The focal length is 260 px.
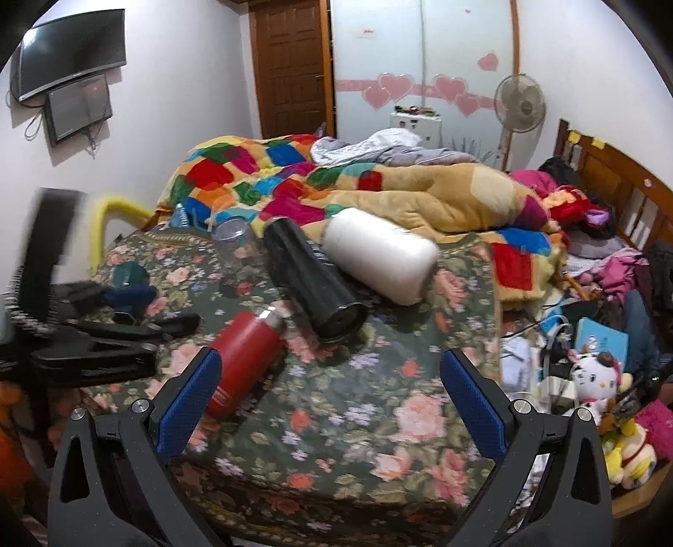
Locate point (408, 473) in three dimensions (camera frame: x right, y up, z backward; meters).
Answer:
(0.073, -0.177, -0.180)

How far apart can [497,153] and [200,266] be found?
2.044 m

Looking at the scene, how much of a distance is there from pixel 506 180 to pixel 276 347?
2.221 feet

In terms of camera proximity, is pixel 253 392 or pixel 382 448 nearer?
pixel 382 448

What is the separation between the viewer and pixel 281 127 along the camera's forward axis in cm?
253.2

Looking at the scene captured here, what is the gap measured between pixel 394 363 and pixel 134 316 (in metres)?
0.365

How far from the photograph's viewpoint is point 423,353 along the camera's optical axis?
27.0 cm

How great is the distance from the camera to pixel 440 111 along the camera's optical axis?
1.605 meters

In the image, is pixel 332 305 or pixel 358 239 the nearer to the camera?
pixel 332 305

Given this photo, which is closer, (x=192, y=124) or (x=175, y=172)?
(x=175, y=172)

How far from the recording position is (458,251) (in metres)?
0.444

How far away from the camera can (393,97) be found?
163.9cm

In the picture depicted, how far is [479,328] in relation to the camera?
0.344 m

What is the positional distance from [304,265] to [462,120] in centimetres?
210.9

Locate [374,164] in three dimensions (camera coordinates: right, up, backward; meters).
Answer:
(0.146, 0.364, -0.770)

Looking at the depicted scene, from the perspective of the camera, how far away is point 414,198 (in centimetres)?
61.5

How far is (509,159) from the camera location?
161.6 centimetres

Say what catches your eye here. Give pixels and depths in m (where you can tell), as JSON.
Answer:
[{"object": "clear glass", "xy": [233, 243]}, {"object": "black flask", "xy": [313, 282], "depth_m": 0.278}, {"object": "white flask", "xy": [381, 255], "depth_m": 0.283}]
